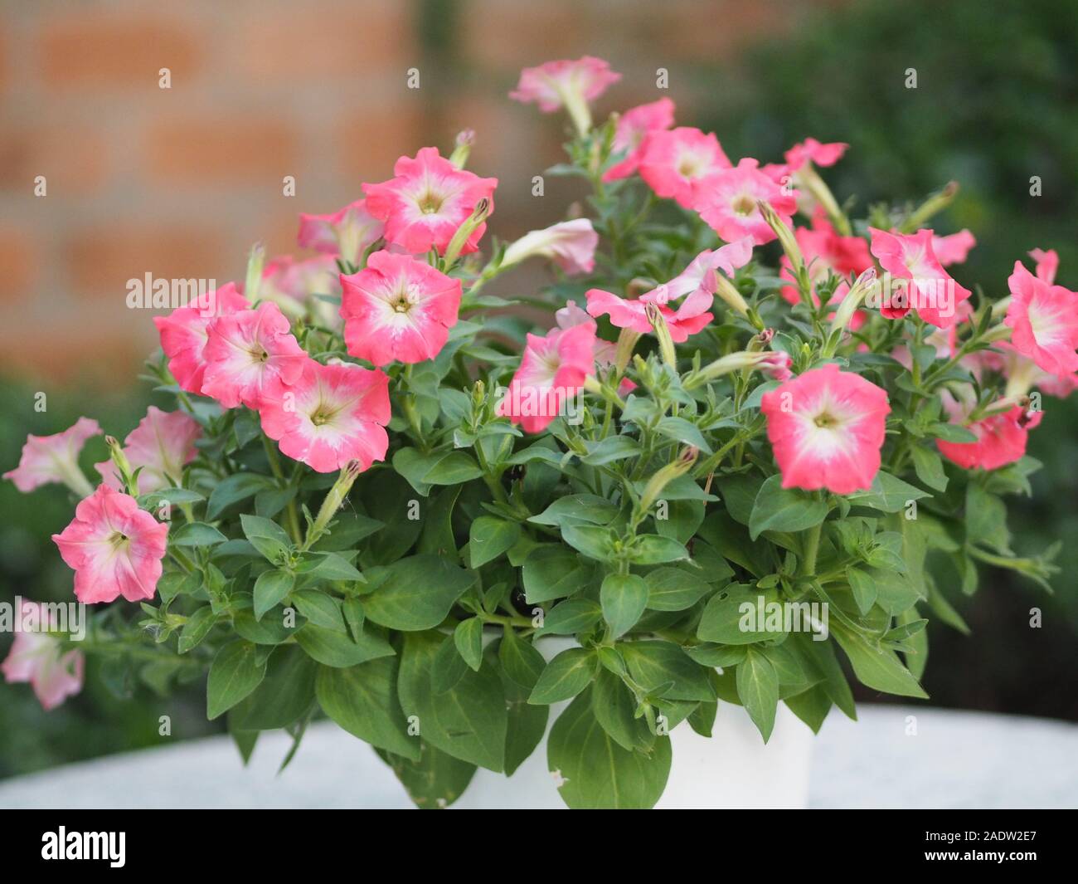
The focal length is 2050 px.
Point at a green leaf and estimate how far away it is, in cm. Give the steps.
Position in the image: (456, 707)
Edge pixels: (403, 649), (503, 764)
Apparent size = sqrt((503 - 403)^2 + (764 - 649)^2) = 152 px
True size: about 6.6 cm
Distance from the camera = focal length * true size / apparent size = 2050 * 6.6 / 152 = 89.0 cm
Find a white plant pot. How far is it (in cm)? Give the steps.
Position in the image: (692, 765)
Edge pixels: (473, 778), (808, 759)
Apparent size = sqrt((808 - 473)^2 + (778 - 759)^2) = 336 px
True size: about 15.2 cm
Distance from the camera = focal length * true size / apparent size = 2050 * 15.2 / 336 = 92.7 cm
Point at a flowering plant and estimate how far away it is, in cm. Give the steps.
Position in the image: (561, 466)
Edge pixels: (33, 610), (1075, 360)
Apparent size = sqrt((1075 - 33)^2 + (610 - 360)^2) = 1072 px
True size: about 46.4 cm
Distance from the camera = focal length * true size / apparent size = 2050 * 46.4 / 1072 = 88.7 cm
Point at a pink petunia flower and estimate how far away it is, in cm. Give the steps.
Position in the image: (429, 202)
Edge pixels: (366, 205), (492, 200)
Apparent size = sqrt((492 - 366)^2 + (205 - 200)^2) = 126 px
True size: about 5.6 cm
Distance from the camera = focal length * true size / apparent size = 2050 * 5.6 / 126 = 91.1 cm
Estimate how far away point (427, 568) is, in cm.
89.0
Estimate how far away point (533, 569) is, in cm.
85.7
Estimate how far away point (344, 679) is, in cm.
90.3
